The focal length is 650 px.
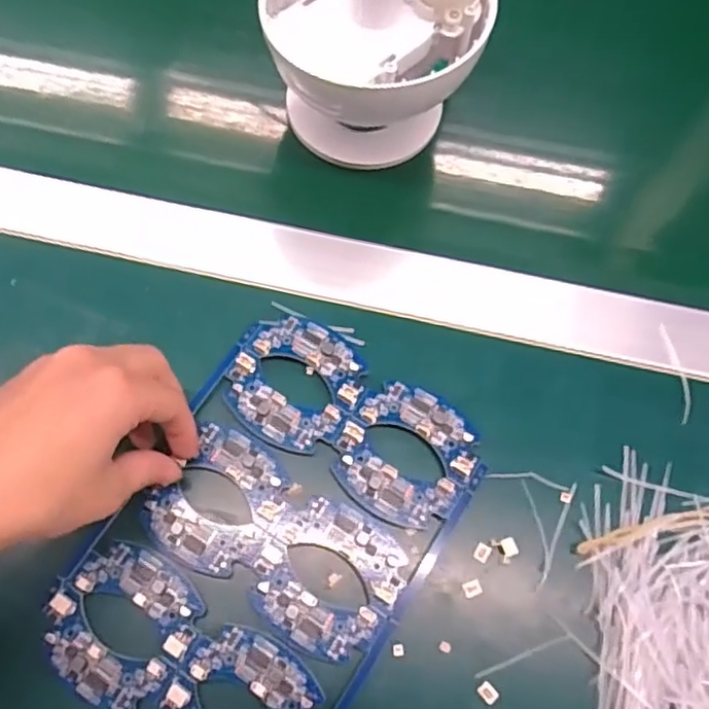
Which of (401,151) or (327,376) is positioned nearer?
(327,376)

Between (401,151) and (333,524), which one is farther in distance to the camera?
(401,151)

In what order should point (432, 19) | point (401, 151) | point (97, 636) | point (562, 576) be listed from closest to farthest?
point (97, 636) → point (562, 576) → point (432, 19) → point (401, 151)

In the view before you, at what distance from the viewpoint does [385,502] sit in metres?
0.31

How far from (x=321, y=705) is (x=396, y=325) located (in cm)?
18.6

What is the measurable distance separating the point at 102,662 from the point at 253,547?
0.265ft

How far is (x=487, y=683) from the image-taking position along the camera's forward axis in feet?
0.94

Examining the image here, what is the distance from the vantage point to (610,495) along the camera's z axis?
0.32 meters

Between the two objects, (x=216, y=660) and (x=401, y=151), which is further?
(x=401, y=151)

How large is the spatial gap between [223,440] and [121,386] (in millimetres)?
83

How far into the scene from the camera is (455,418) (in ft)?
1.07

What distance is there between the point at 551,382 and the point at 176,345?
0.647 feet

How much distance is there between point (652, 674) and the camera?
0.29 metres

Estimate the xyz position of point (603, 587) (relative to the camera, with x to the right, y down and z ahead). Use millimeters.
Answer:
(113, 107, 305)

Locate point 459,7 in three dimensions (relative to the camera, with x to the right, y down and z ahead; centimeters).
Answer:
(5.1, -17.3, 33.9)

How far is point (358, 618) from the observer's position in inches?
11.25

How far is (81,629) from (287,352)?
16.1 cm

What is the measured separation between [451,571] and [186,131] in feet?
1.01

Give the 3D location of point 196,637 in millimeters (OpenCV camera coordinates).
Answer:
(-70, 125, 276)

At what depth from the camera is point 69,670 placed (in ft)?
0.87

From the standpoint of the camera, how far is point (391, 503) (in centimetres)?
30.6

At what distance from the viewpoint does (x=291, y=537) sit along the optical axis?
0.30 meters

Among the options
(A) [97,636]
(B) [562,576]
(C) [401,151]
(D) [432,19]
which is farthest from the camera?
(C) [401,151]
